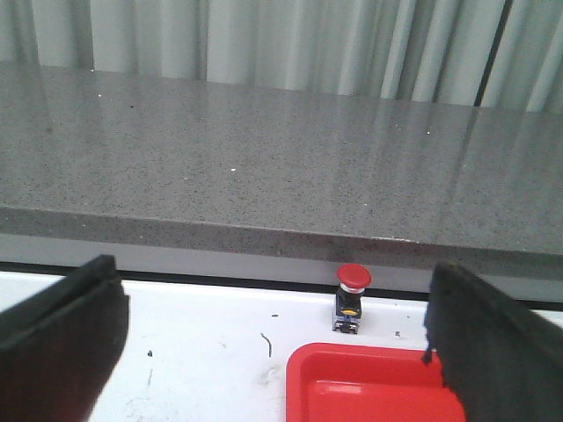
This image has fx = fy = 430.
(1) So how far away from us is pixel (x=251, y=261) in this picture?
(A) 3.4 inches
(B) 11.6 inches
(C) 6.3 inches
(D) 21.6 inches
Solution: D
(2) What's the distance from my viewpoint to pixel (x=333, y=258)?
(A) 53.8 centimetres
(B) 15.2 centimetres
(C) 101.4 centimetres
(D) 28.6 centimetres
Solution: A
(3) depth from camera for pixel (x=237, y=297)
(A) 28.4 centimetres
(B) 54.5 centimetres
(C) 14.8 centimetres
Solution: B
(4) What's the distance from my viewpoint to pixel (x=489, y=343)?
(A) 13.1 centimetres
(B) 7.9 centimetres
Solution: B
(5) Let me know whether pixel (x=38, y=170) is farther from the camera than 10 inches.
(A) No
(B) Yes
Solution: B
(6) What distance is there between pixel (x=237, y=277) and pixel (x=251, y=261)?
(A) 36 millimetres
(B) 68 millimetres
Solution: A
